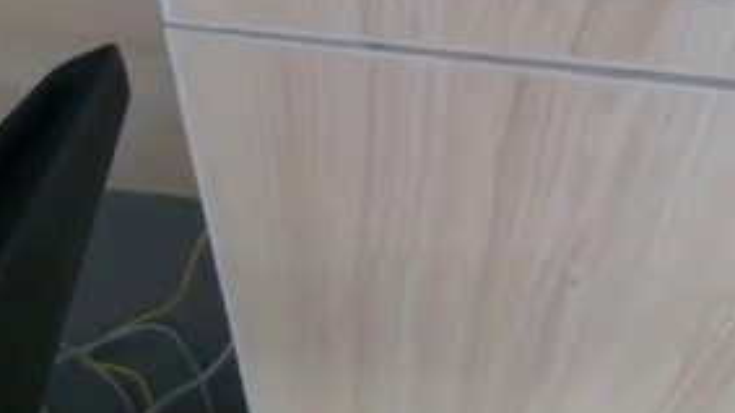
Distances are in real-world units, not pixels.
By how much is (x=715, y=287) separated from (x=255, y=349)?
0.368 meters

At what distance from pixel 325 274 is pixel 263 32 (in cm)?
24.3

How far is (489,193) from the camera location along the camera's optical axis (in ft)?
1.646

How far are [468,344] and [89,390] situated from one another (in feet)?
2.185

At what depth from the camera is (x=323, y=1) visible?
379 millimetres

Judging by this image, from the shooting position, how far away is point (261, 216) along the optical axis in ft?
1.788

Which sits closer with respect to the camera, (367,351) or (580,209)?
(580,209)

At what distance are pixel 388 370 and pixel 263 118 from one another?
34.6 centimetres

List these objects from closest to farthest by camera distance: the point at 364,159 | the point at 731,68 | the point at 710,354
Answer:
1. the point at 731,68
2. the point at 364,159
3. the point at 710,354

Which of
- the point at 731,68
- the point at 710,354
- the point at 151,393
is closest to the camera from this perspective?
the point at 731,68

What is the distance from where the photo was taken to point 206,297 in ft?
3.976

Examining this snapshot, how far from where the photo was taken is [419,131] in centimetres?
45.6

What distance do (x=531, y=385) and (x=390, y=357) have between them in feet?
0.415

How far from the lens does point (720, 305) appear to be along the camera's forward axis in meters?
0.592

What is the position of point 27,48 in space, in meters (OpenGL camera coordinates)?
(-0.470, 0.221, -1.173)

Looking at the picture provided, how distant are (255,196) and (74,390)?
0.752 metres

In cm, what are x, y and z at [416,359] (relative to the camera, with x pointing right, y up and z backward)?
(4.2, -12.4, -71.4)

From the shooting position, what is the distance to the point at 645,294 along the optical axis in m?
0.590

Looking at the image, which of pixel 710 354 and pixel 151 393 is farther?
pixel 151 393

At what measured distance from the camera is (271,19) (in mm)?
392

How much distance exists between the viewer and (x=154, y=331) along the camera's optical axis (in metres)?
1.187

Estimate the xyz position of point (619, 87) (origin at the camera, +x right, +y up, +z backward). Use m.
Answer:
(0.125, 0.059, -0.411)

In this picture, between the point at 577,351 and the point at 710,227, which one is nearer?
the point at 710,227
